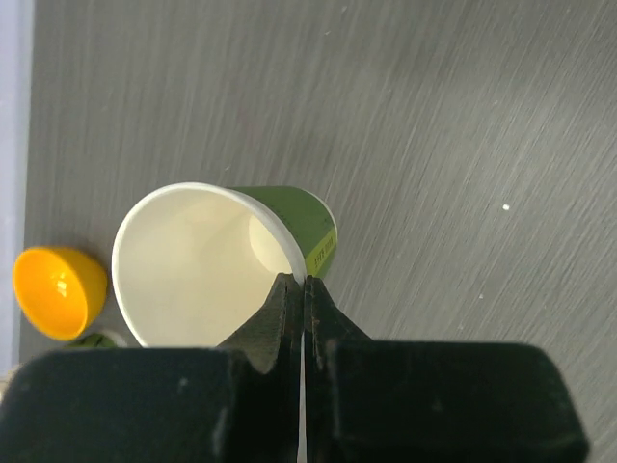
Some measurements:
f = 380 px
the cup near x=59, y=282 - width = 10.9 centimeters.
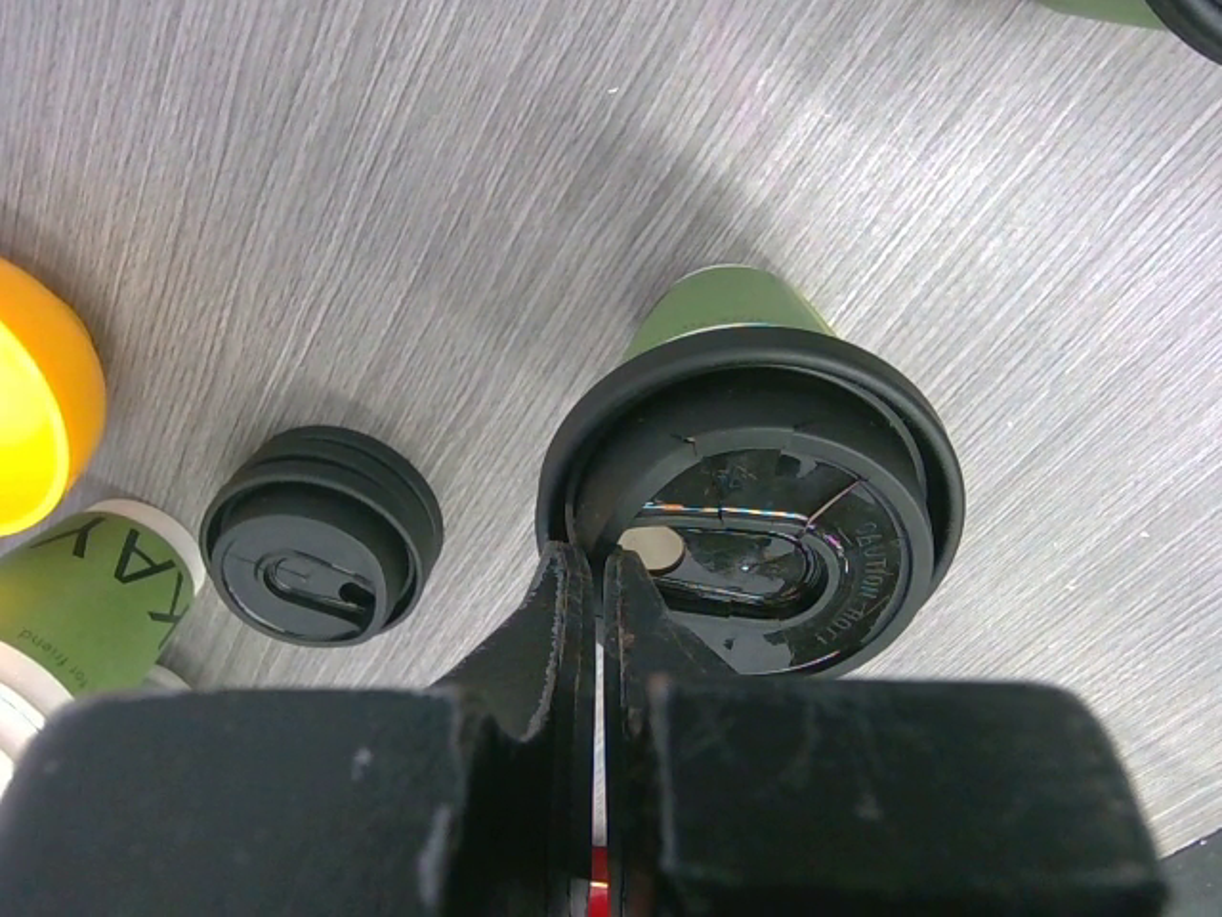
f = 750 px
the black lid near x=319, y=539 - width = 8.6 centimeters.
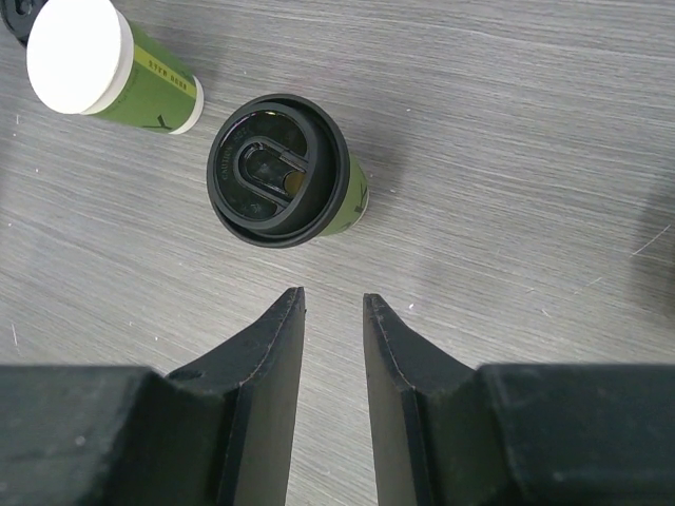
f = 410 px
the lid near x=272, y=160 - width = 7.1 centimeters.
